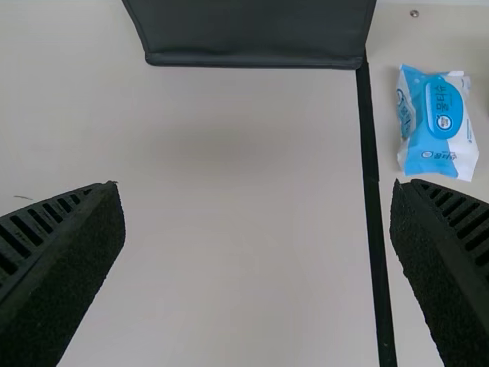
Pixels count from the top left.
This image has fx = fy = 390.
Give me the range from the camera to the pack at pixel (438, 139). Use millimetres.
around 434 millimetres

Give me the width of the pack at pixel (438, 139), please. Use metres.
around 0.079 metres

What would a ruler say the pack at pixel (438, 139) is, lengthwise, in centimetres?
around 11.9 centimetres

